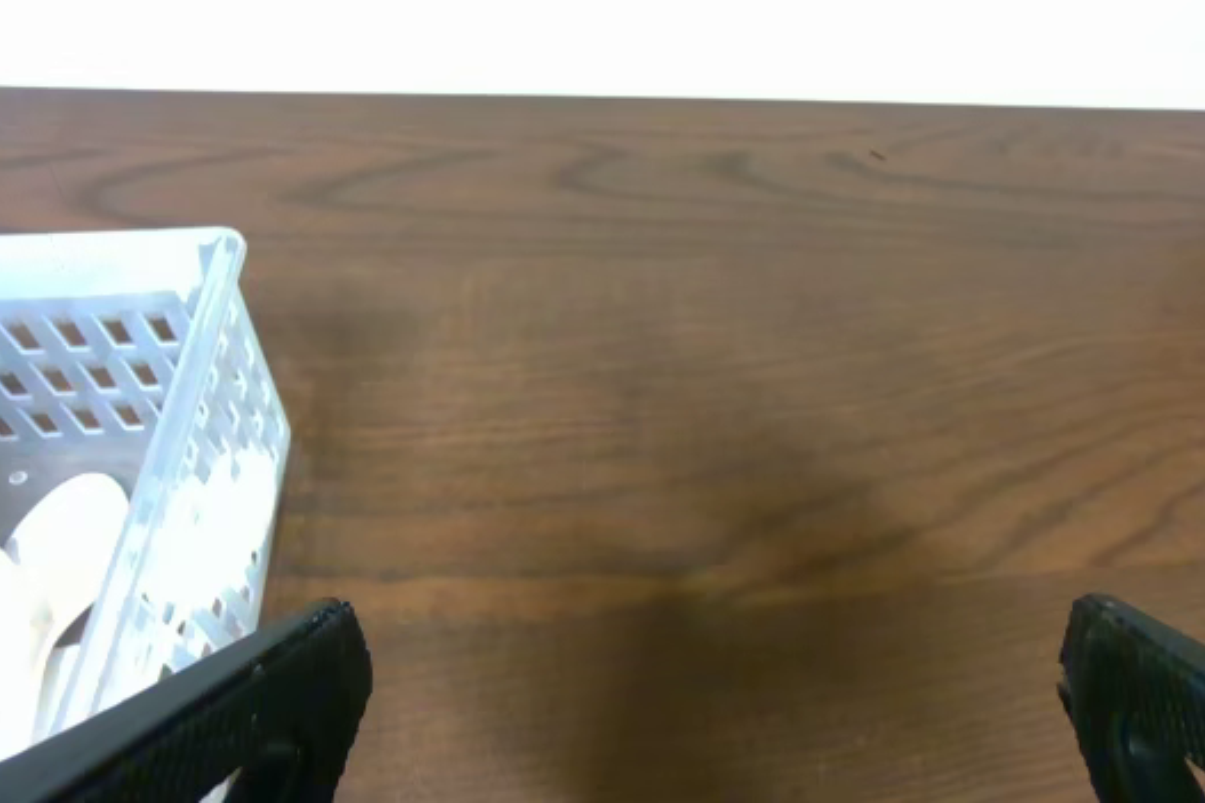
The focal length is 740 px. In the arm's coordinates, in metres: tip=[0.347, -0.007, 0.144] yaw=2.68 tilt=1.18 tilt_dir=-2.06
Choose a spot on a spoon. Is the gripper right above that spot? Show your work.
Spoon: at (62, 541)
Where the gripper would land: below the picture
Error right in the picture ≈ -0.203 m
Error up in the picture ≈ 0.088 m
Picture right, in the arm's axes = (cos(yaw), sin(yaw)) = (cos(2.68), sin(2.68)) = (-0.895, 0.445)
Picture up, in the arm's axes = (-sin(yaw), cos(yaw)) = (-0.445, -0.895)
Move = error right × picture right + error up × picture up = -0.203 × (-0.895, 0.445) + 0.088 × (-0.445, -0.895) = (0.143, -0.169) m
Goal = tip + move = (0.347, -0.007) + (0.143, -0.169) = (0.490, -0.176) m
Distance to move = √(0.143² + (-0.169)²) = 0.221 m
Lined up (within 0.02 m)? 0.221 ≥ 0.02, so no
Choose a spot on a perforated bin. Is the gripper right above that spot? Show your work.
Perforated bin: at (124, 390)
Where the gripper would land: below the picture
Error right in the picture ≈ -0.198 m
Error up in the picture ≈ 0.135 m
Picture right, in the arm's axes = (cos(yaw), sin(yaw)) = (cos(2.68), sin(2.68)) = (-0.895, 0.445)
Picture up, in the arm's axes = (-sin(yaw), cos(yaw)) = (-0.445, -0.895)
Move = error right × picture right + error up × picture up = -0.198 × (-0.895, 0.445) + 0.135 × (-0.445, -0.895) = (0.117, -0.209) m
Goal = tip + move = (0.347, -0.007) + (0.117, -0.209) = (0.464, -0.216) m
Distance to move = √(0.117² + (-0.209)²) = 0.240 m
Lined up (within 0.02 m)? 0.240 ≥ 0.02, so no
